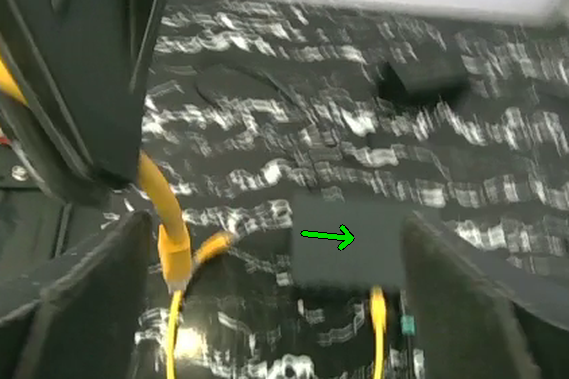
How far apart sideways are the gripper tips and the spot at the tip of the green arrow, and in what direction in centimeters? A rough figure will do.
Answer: 7 to the right
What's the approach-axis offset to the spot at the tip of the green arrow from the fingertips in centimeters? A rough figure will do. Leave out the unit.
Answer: 20
